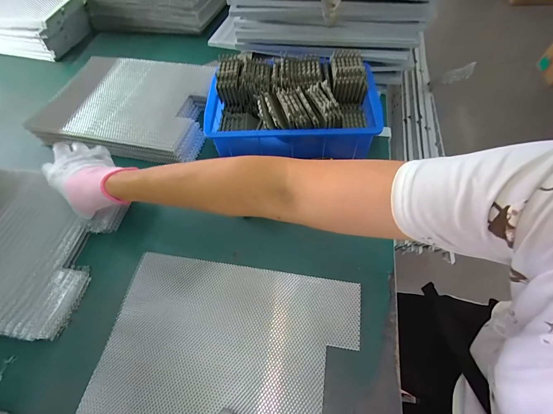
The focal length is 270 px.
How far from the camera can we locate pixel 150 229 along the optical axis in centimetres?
46.3

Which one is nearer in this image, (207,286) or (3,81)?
(207,286)

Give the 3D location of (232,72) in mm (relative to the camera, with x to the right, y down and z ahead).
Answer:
(-80, -245, 496)

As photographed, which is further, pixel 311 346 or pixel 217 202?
pixel 311 346

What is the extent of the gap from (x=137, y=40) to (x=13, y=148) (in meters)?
0.433

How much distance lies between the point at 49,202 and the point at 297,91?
0.454 meters

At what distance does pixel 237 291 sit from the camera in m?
0.409

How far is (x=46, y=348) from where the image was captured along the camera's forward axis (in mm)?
369

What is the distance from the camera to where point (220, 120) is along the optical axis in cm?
51.0

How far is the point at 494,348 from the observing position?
405mm

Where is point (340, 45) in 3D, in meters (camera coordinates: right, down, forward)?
(0.120, -0.302, 0.513)

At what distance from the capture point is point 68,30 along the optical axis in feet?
2.440

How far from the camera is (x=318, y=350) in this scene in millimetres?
357

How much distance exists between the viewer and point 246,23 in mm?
519

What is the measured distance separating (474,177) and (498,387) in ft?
0.726

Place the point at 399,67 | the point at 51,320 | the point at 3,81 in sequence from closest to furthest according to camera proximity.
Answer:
1. the point at 51,320
2. the point at 399,67
3. the point at 3,81

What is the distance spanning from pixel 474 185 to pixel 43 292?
517mm

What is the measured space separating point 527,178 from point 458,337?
1.301ft

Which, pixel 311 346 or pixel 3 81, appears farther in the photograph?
pixel 3 81

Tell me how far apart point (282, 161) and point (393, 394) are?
0.999 feet

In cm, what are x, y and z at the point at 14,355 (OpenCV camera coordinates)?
(-34.4, 19.5, 36.0)

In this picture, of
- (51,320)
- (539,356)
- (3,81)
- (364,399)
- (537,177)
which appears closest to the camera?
(537,177)

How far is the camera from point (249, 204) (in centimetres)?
31.0
